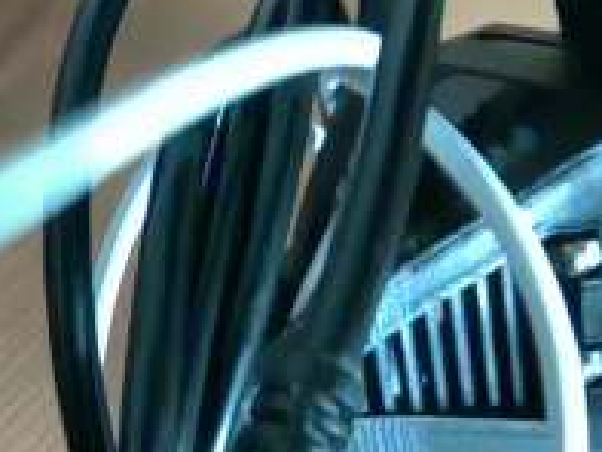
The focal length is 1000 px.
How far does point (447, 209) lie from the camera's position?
6.41 inches

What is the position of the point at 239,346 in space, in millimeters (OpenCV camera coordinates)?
(-7, 13, 104)

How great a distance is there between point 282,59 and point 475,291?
0.065 metres

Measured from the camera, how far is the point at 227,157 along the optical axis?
0.111m

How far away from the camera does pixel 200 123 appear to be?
0.112m

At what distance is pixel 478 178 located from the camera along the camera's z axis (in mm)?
154

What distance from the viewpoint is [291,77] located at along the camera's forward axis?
11.4cm

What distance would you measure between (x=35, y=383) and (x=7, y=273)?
0.039m

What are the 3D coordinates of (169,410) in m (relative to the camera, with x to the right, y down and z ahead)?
(-0.013, 0.019, 0.098)

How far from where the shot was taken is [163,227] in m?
0.109

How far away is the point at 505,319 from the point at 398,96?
0.073 metres

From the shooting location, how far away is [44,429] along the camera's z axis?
1.045 feet

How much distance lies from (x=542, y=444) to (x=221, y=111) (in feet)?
0.295

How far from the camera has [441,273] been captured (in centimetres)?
15.9

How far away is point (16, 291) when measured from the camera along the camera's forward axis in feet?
1.077

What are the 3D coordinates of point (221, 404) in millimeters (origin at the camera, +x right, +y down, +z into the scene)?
(-8, 18, 101)

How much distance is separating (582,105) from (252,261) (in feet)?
0.279
